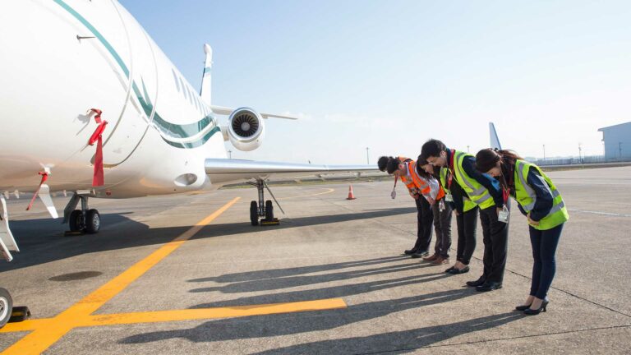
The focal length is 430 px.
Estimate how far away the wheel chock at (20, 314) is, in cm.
432.8
